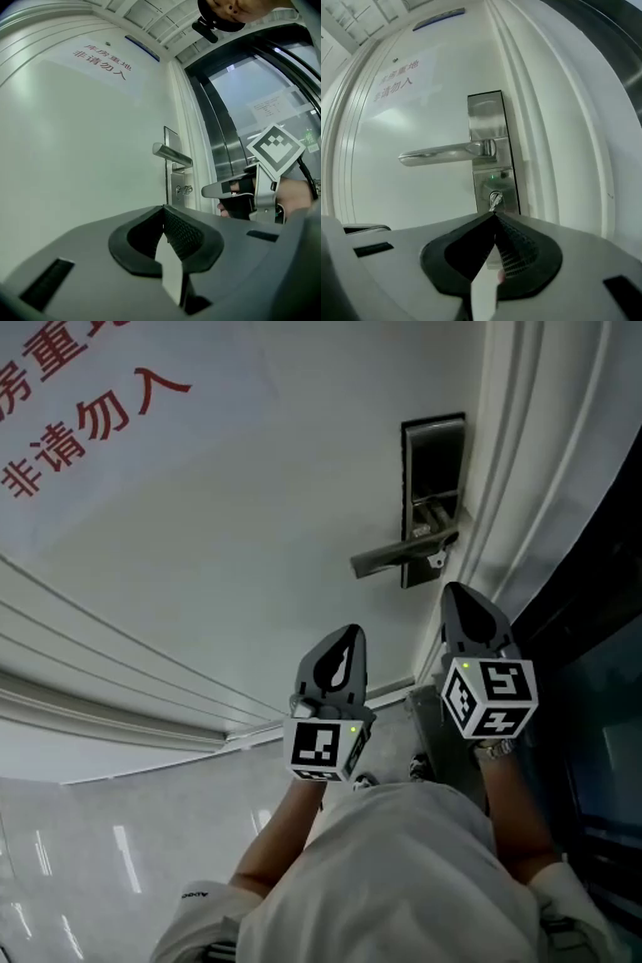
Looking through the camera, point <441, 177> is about two hundred six millimetres away.
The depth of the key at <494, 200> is one hundred seventy-four millimetres.
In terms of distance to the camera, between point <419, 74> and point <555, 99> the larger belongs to point <419, 74>.
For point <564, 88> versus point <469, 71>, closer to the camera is point <564, 88>.
